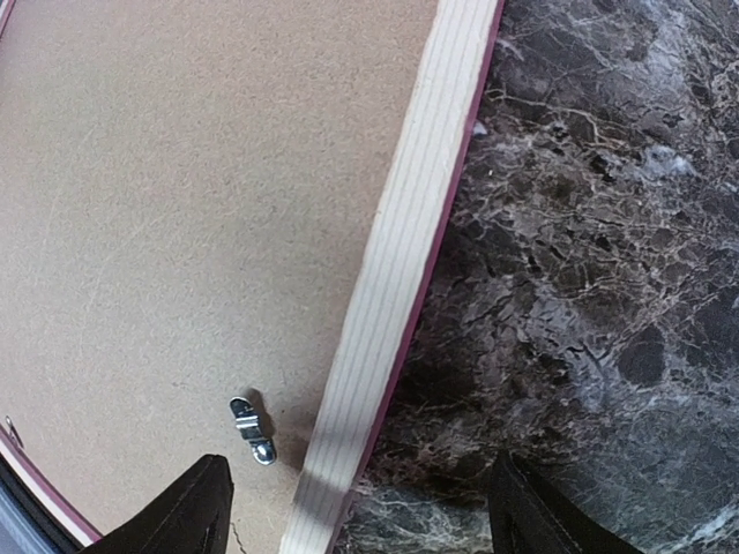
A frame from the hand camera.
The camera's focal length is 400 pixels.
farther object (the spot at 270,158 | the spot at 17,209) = spot at 17,209
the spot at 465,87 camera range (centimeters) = 9
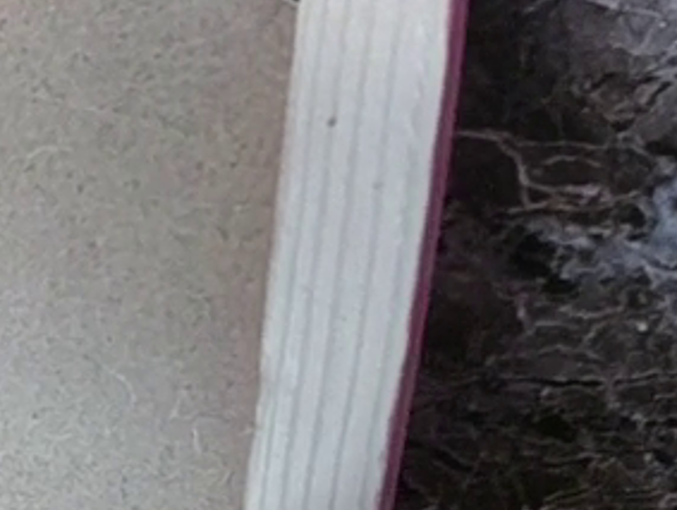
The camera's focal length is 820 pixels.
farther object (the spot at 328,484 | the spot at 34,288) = spot at 34,288
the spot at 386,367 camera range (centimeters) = 8
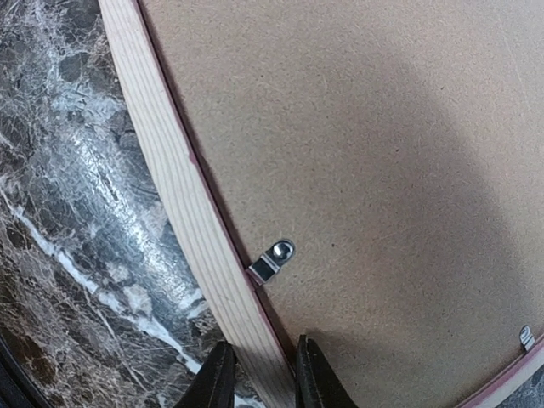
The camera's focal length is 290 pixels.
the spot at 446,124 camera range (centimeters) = 10
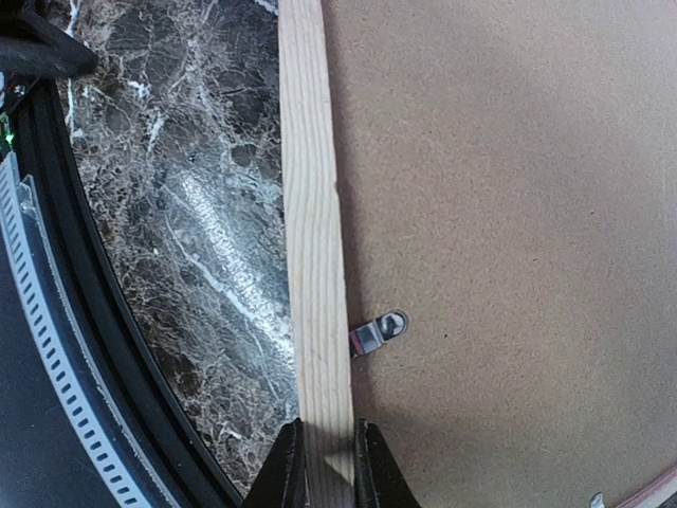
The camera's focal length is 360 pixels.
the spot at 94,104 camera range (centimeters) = 25
